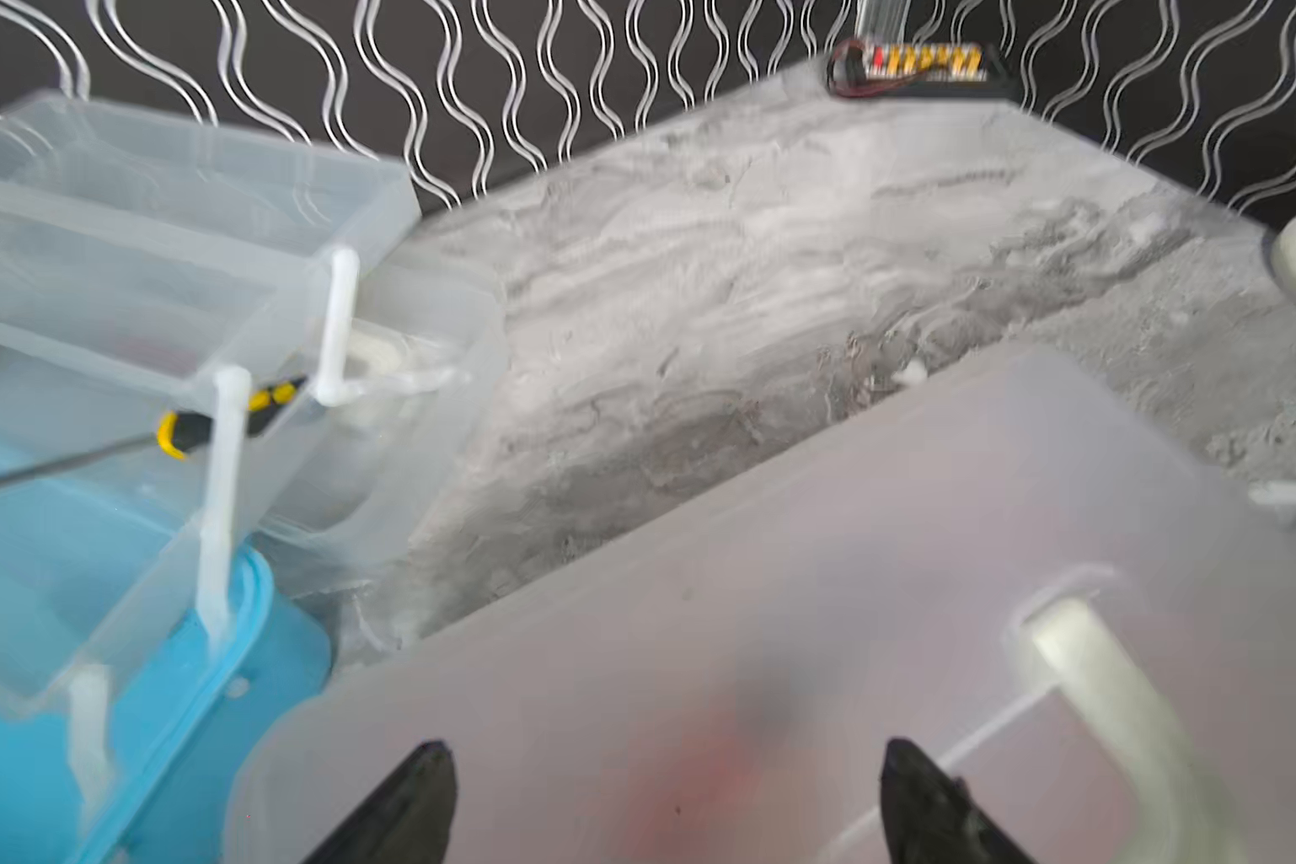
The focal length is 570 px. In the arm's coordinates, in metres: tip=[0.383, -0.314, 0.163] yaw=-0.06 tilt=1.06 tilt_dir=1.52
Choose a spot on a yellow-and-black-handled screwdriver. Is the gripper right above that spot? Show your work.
Yellow-and-black-handled screwdriver: pixel (179, 433)
Spot straight below the gripper: (681, 764)
Offset right in the image ≈ -0.188 m
Offset up in the image ≈ 0.097 m
Image right, in the arm's axes = (cos(yaw), sin(yaw)) = (cos(-0.06), sin(-0.06)) = (0.998, -0.060)
Image up, in the arm's axes = (-sin(yaw), cos(yaw)) = (0.060, 0.998)
Move = offset right × image right + offset up × image up = -0.188 × (0.998, -0.060) + 0.097 × (0.060, 0.998) = (-0.182, 0.108) m
Target = tip + move = (0.383, -0.314) + (-0.182, 0.108) = (0.201, -0.206) m
Length of the move = √((-0.182)² + 0.108²) = 0.212 m
Lined up (within 0.02 m)? 0.212 ≥ 0.02, so no
